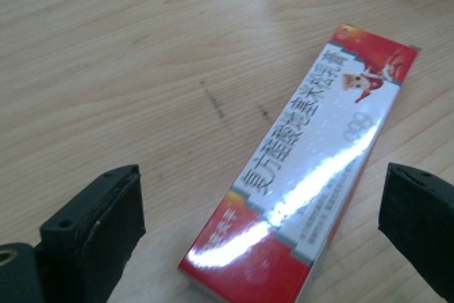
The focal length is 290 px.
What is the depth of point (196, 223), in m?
0.130
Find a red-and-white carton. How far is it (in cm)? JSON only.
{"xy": [308, 176], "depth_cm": 11.1}
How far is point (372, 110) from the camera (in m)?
0.124
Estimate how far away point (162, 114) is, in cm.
15.9
